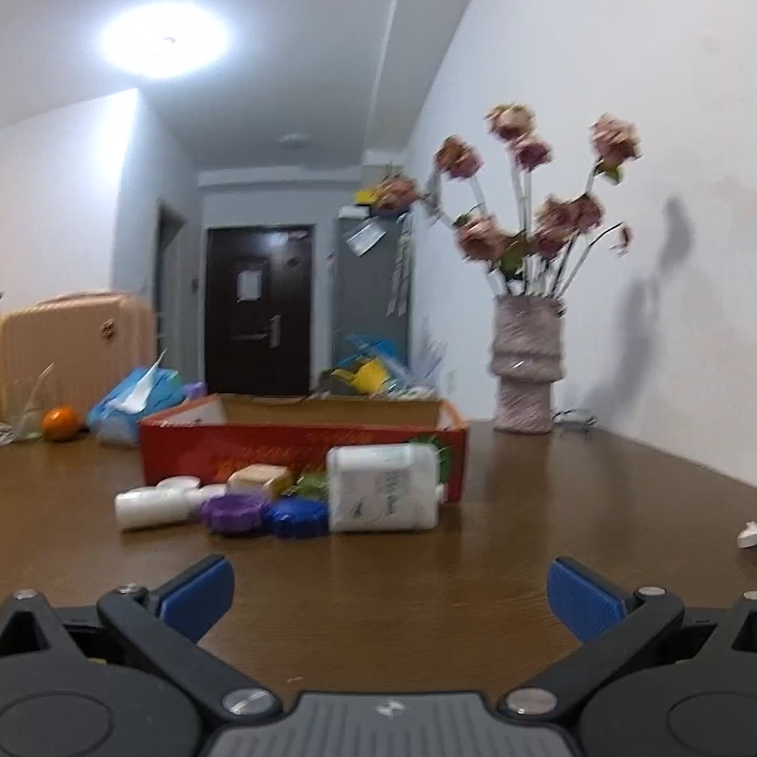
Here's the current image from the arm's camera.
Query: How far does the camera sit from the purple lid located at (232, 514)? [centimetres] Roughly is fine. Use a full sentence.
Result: The purple lid located at (232, 514) appears at a camera distance of 35 cm.
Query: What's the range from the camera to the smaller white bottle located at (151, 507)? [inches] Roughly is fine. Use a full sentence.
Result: From the lens, the smaller white bottle located at (151, 507) is about 14 in away.
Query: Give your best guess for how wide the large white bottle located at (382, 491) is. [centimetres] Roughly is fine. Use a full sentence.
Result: The large white bottle located at (382, 491) is approximately 9 cm in width.
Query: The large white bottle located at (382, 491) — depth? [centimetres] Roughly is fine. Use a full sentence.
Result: From the lens, the large white bottle located at (382, 491) is about 37 cm away.
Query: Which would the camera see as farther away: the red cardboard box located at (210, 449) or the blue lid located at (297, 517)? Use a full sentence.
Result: Of the pair the red cardboard box located at (210, 449) and the blue lid located at (297, 517), the one farther out is the red cardboard box.
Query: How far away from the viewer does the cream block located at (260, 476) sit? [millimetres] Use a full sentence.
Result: Looking through the camera, the cream block located at (260, 476) is about 414 mm away.
